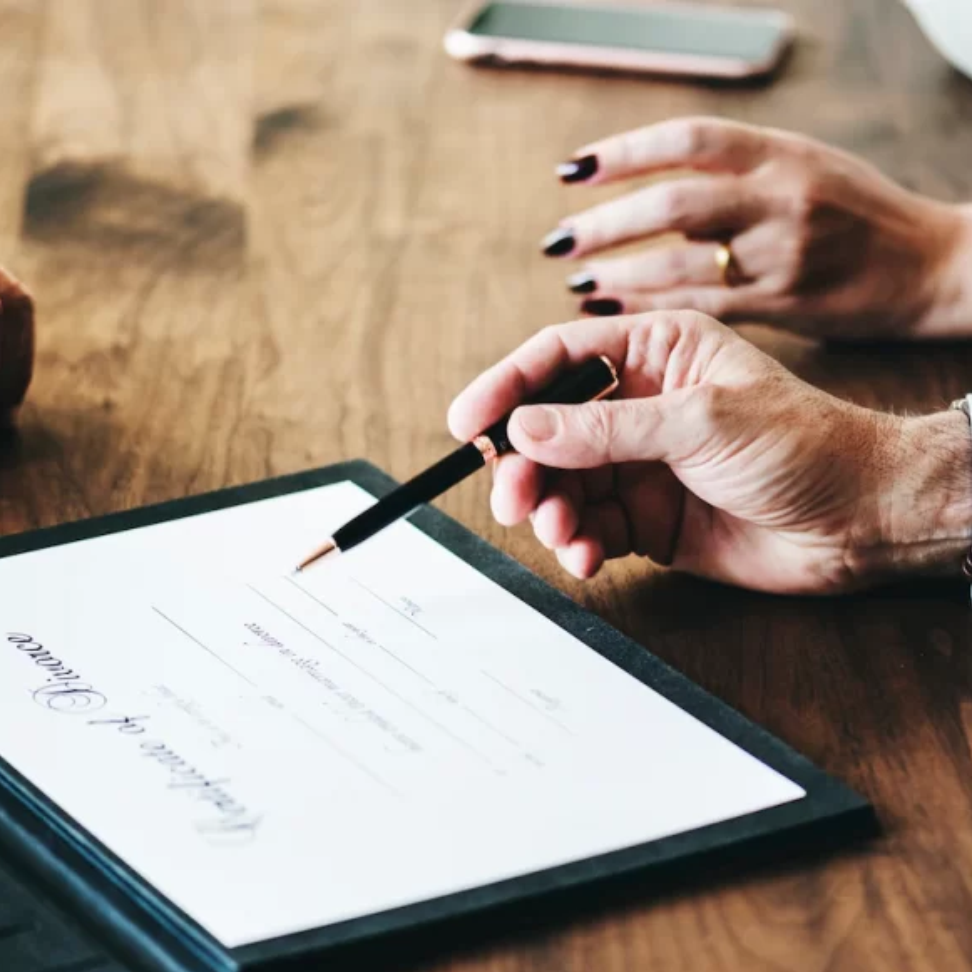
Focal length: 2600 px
- Find out if the black pen located at <465, 457> is farther than 70 cm from the camera
Yes or no?
- Yes.
- farther from camera: the white document located at <301, 715> than the surface at <161, 241>? Yes or no?
- No.
- Tell me how far into the scene the surface at <392, 412> sits, measured from the camera.
- The depth is 105.4 cm.
- Distance of the surface at <330, 208> from the lens?
- It's roughly 123.3 cm from the lens.
- the depth at the surface at <266, 345>?
- Close to 110.7 cm.
- How far is the black pen located at <465, 457> located from the white document located at <301, 715>?
- About 14.6 cm, straight-line.
